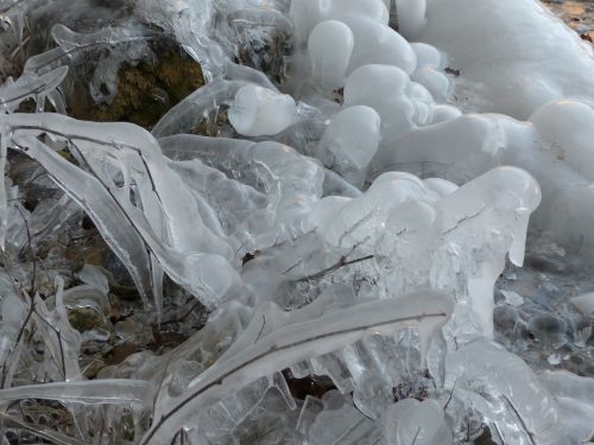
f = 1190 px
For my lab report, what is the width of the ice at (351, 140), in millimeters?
74 mm
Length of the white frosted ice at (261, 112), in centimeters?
9 cm
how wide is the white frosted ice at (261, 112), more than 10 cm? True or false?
false
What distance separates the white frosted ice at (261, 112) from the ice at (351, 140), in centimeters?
13 cm
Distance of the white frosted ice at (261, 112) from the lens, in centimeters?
161 cm
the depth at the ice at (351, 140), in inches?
64 in
